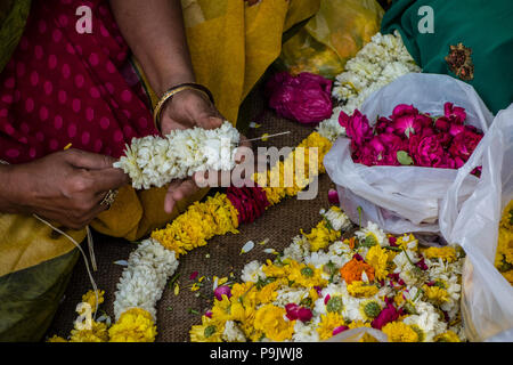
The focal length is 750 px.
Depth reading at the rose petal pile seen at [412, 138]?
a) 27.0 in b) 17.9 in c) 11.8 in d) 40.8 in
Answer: d
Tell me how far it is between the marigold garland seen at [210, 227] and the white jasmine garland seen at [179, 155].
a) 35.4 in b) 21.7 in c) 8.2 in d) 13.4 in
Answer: c
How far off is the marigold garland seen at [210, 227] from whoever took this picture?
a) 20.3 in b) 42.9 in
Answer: b
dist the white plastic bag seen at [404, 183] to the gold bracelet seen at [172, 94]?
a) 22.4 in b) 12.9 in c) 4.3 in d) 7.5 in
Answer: b
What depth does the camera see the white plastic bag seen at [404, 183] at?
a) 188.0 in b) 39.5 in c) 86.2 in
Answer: b
